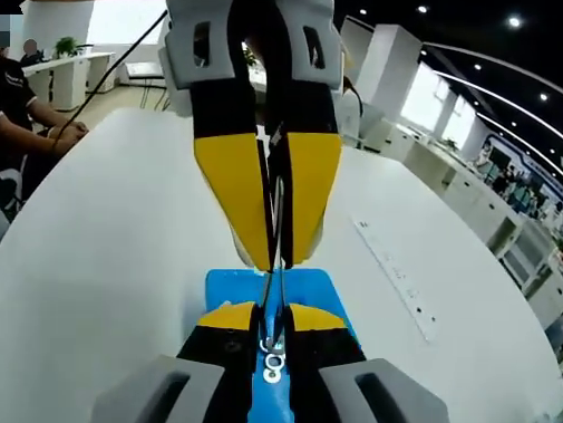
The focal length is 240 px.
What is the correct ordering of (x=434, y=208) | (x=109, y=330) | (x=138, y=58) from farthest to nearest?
(x=138, y=58) > (x=434, y=208) > (x=109, y=330)

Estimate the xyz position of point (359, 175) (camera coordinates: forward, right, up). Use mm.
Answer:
(658, 229, 102)

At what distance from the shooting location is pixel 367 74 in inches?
139.71

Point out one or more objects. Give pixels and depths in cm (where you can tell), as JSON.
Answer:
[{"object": "container", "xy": [227, 285], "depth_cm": 20.4}, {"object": "washers", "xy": [272, 361], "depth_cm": 18.7}, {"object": "thin silver metal tweezers", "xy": [272, 289]}]

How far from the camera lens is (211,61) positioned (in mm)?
72

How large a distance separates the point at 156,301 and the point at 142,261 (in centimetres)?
5.4

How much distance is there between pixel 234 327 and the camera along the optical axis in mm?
82

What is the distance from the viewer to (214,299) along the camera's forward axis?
0.19 metres

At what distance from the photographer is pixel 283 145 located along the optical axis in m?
0.08

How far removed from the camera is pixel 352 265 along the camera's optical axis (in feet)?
1.10

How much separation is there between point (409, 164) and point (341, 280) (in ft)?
9.75

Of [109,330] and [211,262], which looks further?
[211,262]

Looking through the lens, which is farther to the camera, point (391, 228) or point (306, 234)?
point (391, 228)

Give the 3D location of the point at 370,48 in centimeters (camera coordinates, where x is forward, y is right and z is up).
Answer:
(338.9, 170.0, 299.4)

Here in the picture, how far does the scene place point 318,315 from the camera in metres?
0.09

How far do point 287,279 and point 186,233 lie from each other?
0.473ft

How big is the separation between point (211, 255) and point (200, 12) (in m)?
0.25

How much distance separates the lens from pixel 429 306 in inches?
11.91
